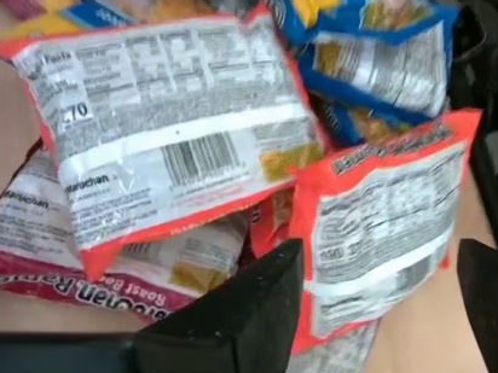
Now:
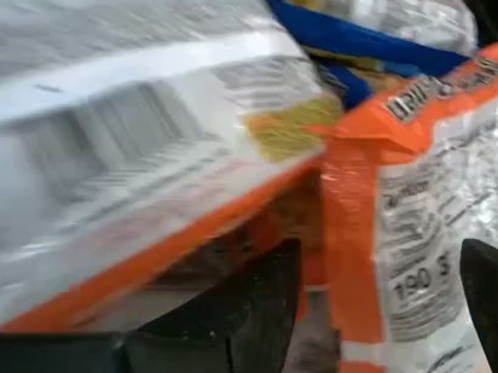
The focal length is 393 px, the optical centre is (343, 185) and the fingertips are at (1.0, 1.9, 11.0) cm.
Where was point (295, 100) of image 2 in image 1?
[292, 145]
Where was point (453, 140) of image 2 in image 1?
[381, 182]
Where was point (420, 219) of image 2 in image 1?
[342, 222]
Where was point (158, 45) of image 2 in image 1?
[228, 113]
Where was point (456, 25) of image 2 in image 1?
[427, 95]
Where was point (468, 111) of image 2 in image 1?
[396, 166]
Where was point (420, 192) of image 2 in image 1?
[344, 209]
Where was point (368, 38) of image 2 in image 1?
[361, 98]
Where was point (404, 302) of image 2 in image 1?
[324, 262]
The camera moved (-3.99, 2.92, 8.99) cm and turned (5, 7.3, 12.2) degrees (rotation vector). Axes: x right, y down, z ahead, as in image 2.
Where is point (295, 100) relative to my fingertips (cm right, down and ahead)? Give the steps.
Same point in image 1: (292, 145)
Lens distortion: small
Without the rotation = (292, 145) rotated by (-5, -7.3, -12.2) degrees = (237, 196)
Parallax in y = 196 − 100 = 96 px
Pixels from centre = 196 − 185 = 11 px
Depth = (focal length × move down − pixels from centre × move ahead) / parallax = (393 × 2.92 − 11 × 8.99) / 96 = (1147.56 − 98.89) / 96 = 1048.67 / 96 = 10.9 cm
Right of the camera = (x − centre x) × depth / focal length = (295 − 343) × 10.9 / 393 = -1.3 cm
Down from the camera = (y − centre y) × depth / focal length = (100 − 185) × 10.9 / 393 = -2.4 cm
Offset = (right, down, depth) − fingertips = (-1.3, -2.4, 10.9) − (1.0, 1.9, 11.0) = (-2.3, -4.3, -0.1) cm
Between the fingers? no
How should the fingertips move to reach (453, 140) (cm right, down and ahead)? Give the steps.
Same point in image 1: (381, 182)
Lens distortion: small
Without the rotation = (381, 182) rotated by (-5, -7.3, -12.2) degrees = (333, 213)
Parallax in x = 333 − 453 = -120 px
Pixels from centre = 333 − 343 = -10 px
Depth = (focal length × move right − pixels from centre × move ahead) / parallax = (393 × (-3.99) − (-10) × 8.99) / (-120) = (-1568.07 − (-89.9)) / (-120) = -1478.17 / (-120) = 12.3 cm
Right of the camera = (x − centre x) × depth / focal length = (453 − 343) × 12.3 / 393 = 3.4 cm
Down from the camera = (y − centre y) × depth / focal length = (140 − 185) × 12.3 / 393 = -1.4 cm
Offset = (right, down, depth) − fingertips = (3.4, -1.4, 12.3) − (1.0, 1.9, 11.0) = (2.4, -3.3, 1.3) cm
Between the fingers? no
